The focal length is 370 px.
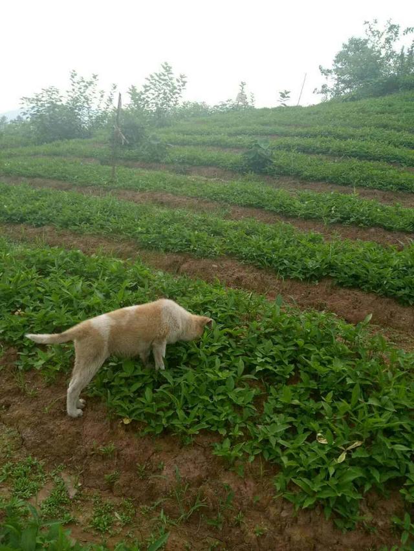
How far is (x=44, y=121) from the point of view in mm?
18641

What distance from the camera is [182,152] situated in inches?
558

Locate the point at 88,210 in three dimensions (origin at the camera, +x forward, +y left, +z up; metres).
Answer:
(8.34, 2.64, 1.46)

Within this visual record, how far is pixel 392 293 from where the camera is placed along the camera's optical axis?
17.9ft

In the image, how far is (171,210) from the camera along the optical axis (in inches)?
337

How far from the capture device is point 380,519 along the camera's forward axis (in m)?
2.99

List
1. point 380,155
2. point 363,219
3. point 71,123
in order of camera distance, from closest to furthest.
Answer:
point 363,219 < point 380,155 < point 71,123

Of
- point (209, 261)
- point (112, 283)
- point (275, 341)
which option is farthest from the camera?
point (209, 261)

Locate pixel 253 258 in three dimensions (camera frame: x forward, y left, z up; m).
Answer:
(6.52, -0.82, 0.31)

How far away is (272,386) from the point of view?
12.7 ft

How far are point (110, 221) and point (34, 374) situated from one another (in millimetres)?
4348

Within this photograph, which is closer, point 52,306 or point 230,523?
point 230,523

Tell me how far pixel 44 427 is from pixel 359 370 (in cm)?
325

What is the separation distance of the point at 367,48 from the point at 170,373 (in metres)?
30.5

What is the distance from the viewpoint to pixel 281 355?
412 cm

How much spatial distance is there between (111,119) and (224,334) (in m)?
18.8

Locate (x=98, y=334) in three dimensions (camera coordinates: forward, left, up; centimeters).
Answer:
(357, 104, -56)

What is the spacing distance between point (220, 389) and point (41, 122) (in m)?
19.3

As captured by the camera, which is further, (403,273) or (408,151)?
(408,151)

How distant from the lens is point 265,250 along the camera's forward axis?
648 cm

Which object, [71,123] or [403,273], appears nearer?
[403,273]

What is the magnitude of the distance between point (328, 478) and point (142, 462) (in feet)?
5.31

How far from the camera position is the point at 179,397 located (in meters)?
3.78
